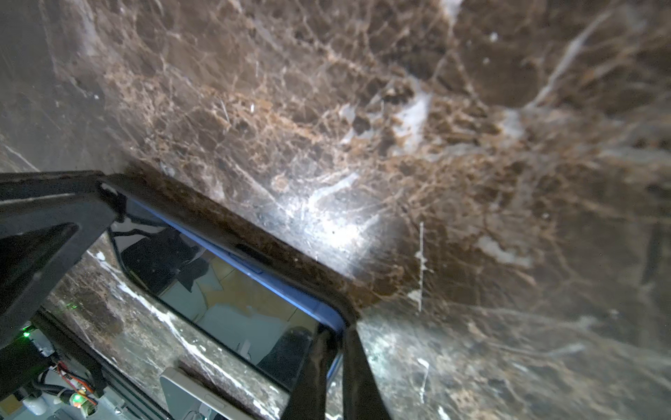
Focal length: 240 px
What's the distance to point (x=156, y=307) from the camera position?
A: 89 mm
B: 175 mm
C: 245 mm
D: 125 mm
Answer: B: 175 mm
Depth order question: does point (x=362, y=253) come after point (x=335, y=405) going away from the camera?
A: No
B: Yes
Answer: A: No
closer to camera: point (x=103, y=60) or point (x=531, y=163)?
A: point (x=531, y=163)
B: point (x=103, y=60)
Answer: A: point (x=531, y=163)
